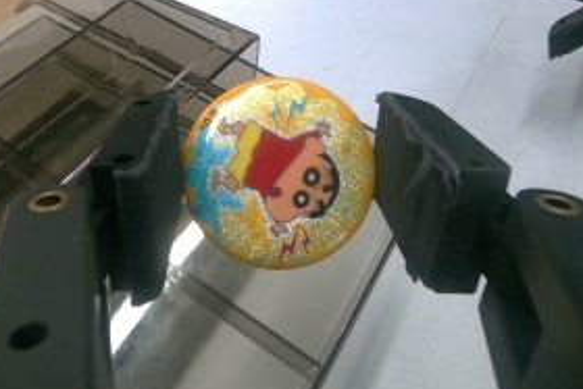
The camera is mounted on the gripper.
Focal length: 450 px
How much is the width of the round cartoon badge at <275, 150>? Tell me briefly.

Somewhere near 0.041 metres.

